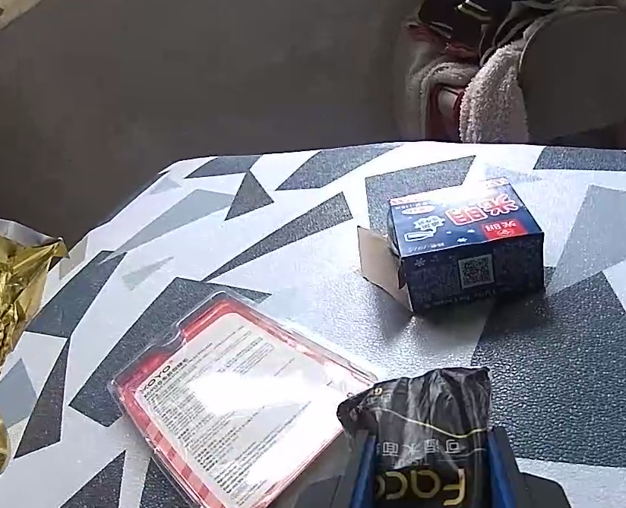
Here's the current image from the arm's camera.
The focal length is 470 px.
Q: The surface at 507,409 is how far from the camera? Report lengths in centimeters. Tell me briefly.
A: The surface at 507,409 lies at roughly 19.0 cm from the camera.
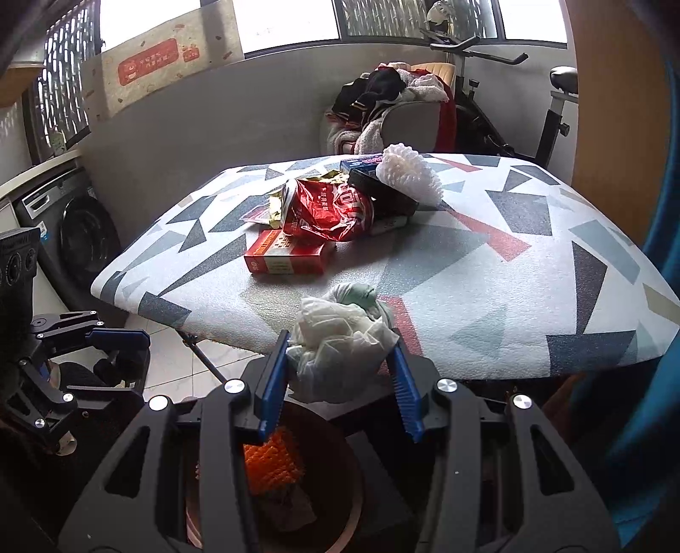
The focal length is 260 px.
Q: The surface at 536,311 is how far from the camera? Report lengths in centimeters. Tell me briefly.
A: The surface at 536,311 lies at roughly 17.4 cm from the camera.
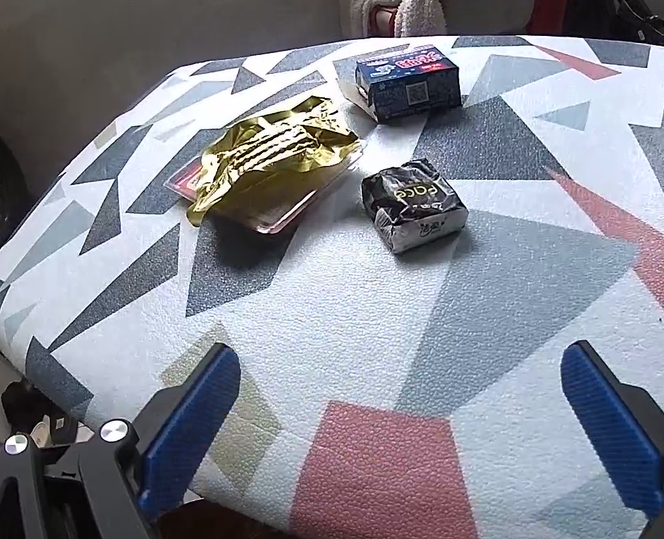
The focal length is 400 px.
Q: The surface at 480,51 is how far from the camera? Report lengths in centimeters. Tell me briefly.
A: The surface at 480,51 lies at roughly 42.1 cm from the camera.
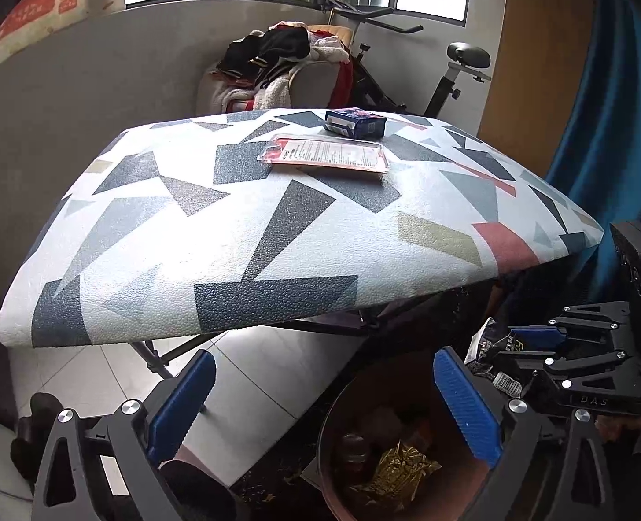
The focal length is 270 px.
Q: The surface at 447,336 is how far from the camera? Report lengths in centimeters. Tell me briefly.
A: The surface at 447,336 lies at roughly 73.4 cm from the camera.
